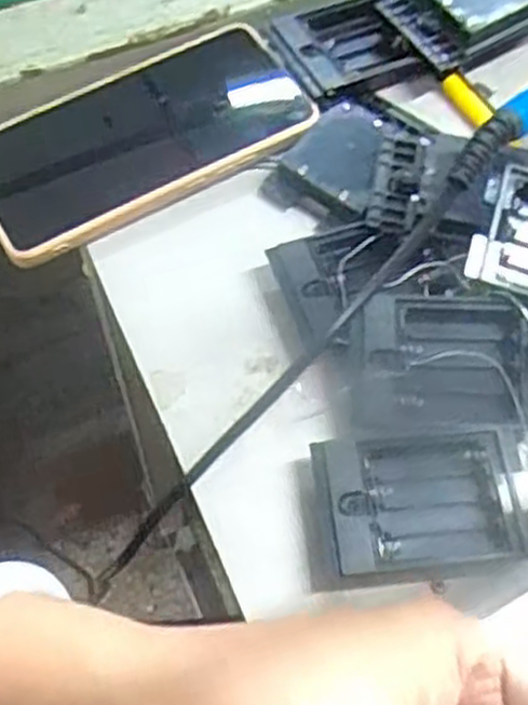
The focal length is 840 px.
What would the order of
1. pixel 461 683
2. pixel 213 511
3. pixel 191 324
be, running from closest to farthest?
pixel 461 683 → pixel 213 511 → pixel 191 324

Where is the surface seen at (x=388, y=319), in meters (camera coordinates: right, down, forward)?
(0.051, -0.014, 0.350)

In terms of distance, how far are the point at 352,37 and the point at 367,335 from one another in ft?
0.611

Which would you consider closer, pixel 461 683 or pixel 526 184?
pixel 461 683

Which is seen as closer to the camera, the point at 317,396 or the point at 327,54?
the point at 317,396

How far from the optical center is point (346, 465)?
13.07 inches

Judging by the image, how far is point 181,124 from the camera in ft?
1.544

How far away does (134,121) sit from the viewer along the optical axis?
0.456 meters

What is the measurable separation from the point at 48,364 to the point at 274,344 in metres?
0.799

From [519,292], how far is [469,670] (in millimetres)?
185

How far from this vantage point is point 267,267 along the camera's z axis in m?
0.389

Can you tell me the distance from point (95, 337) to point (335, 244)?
768mm

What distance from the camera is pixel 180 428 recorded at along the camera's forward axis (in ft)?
1.148

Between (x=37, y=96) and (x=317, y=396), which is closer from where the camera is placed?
(x=317, y=396)

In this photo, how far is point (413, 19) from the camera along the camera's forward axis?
0.436 m

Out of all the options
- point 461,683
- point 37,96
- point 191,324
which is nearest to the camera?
point 461,683

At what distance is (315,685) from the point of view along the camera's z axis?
7.74 inches

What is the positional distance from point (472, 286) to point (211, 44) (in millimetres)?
197

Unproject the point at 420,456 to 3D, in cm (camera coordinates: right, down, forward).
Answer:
(6.4, 4.2, 34.2)

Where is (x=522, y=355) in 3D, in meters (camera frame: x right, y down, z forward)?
(0.107, 0.002, 0.351)

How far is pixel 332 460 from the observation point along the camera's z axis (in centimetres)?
33.3

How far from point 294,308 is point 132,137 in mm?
162

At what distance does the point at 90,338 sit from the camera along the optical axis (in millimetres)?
1103
